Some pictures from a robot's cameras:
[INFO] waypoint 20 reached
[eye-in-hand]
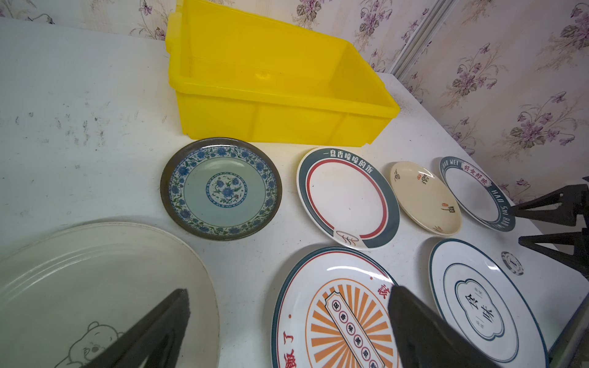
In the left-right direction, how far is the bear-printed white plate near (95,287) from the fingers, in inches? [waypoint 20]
Estimate: 7.0 inches to the left.
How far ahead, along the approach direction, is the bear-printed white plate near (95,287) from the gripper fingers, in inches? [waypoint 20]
Around 2.7 inches forward.
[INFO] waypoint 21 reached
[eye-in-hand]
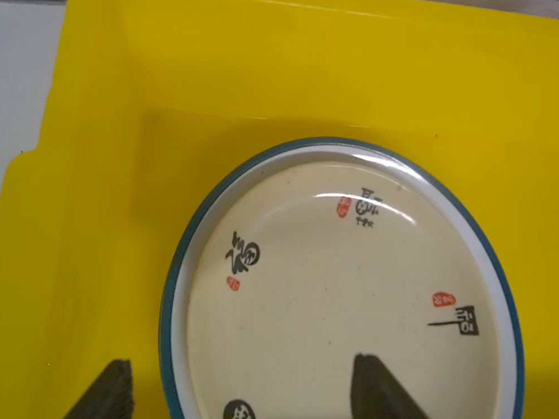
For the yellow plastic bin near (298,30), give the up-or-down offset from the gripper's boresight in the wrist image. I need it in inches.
Move 2.4 inches up.
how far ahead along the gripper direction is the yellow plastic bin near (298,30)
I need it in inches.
4.6 inches more.
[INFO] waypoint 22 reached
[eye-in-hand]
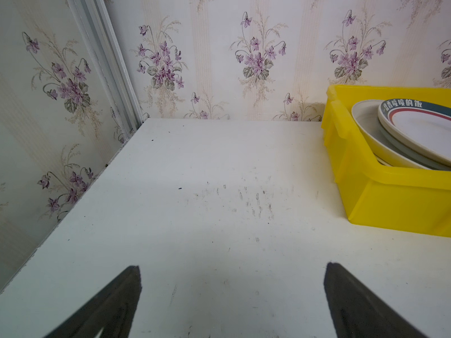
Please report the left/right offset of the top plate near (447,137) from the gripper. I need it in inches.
My estimate is 12.8 inches to the right.
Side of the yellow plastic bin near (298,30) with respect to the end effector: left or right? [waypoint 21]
Should be right.
